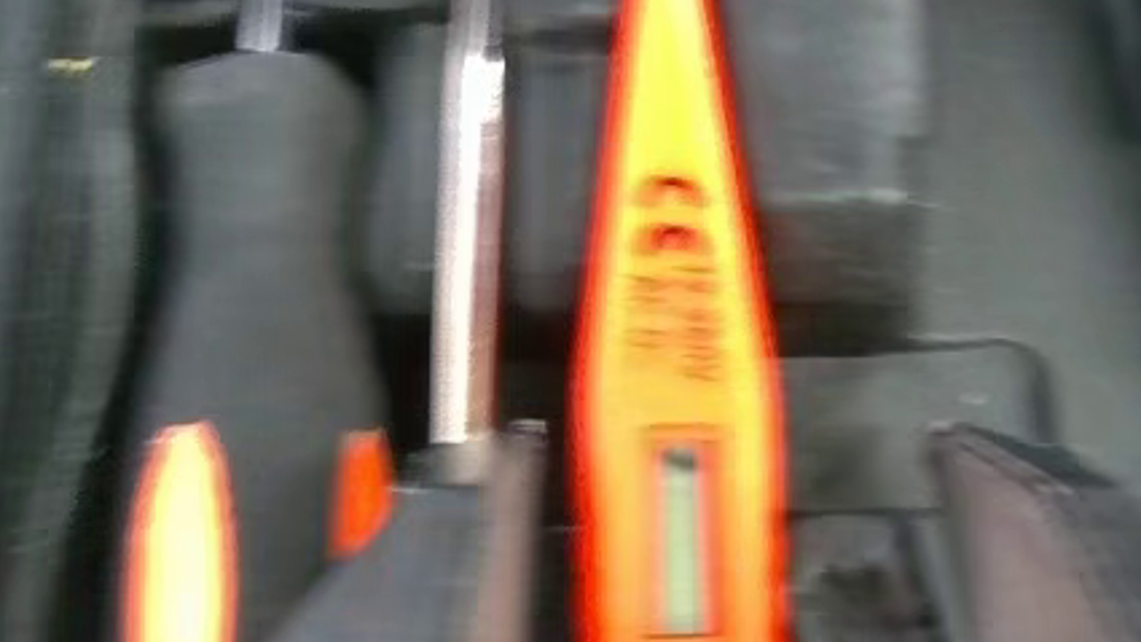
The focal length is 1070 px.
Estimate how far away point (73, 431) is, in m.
0.098
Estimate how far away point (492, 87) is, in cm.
10.9
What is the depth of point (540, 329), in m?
0.108
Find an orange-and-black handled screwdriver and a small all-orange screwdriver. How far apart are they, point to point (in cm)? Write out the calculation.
Orange-and-black handled screwdriver: at (191, 538), depth: about 9.2 cm
Small all-orange screwdriver: at (669, 482), depth: about 9.5 cm
Offset in the image plane: about 4.2 cm
Depth offset = 9.5 - 9.2 = 0.3 cm
Straight-line distance = sqrt(offset in the image plane^2 + depth offset^2) = sqrt(4.2^2 + 0.3^2) = 4.2 cm
